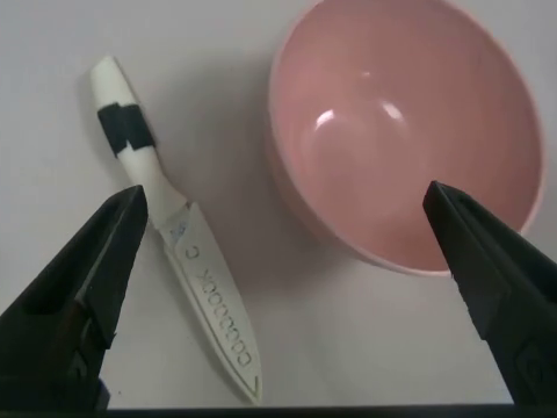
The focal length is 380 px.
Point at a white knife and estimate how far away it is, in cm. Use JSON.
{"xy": [176, 218], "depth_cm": 21.4}
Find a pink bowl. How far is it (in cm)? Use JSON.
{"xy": [402, 109], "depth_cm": 24.8}
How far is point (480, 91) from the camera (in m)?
0.215
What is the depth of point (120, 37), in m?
0.239
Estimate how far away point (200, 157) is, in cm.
23.5
